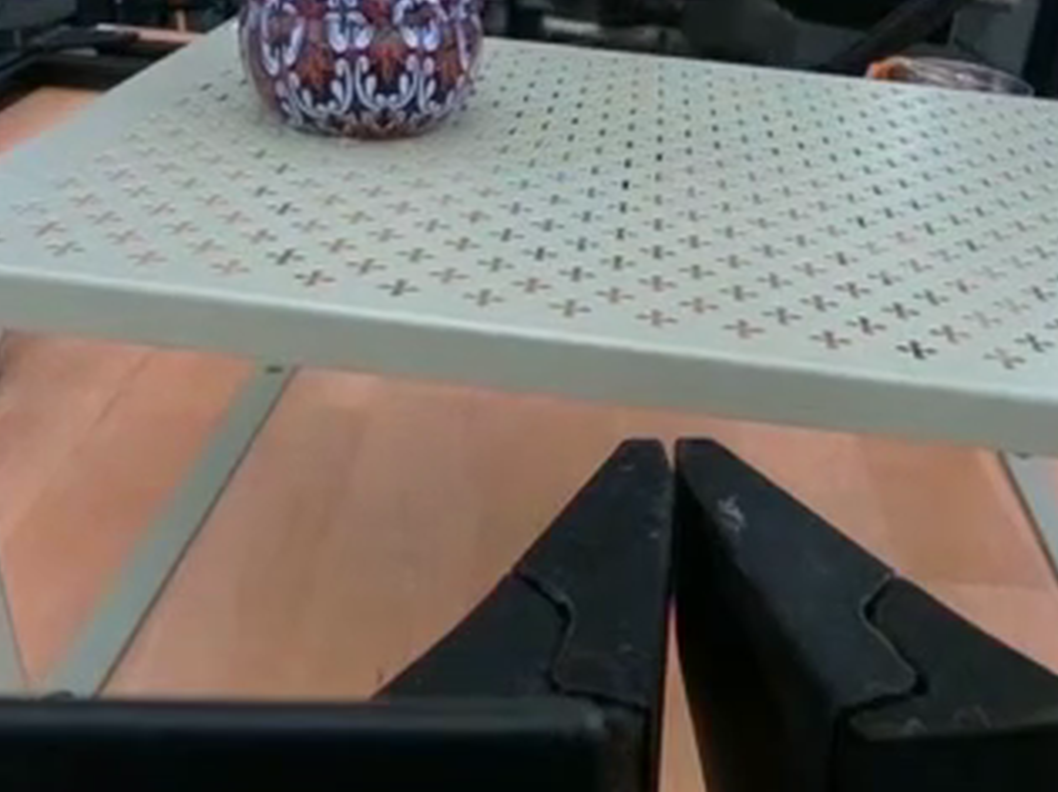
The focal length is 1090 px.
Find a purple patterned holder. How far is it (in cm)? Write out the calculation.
Location: (361, 28)
Endpoints: (243, 40), (481, 40)
Size in pixels = 481 - 243 = 238 px
Actual size ≈ 5.6 cm
Distance from the camera = focal length × actual size / size in pixels = 1090 × 5.6 / 238 = 25.6 cm
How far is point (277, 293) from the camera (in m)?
0.189
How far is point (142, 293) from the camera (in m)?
0.187
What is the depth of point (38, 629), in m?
0.294
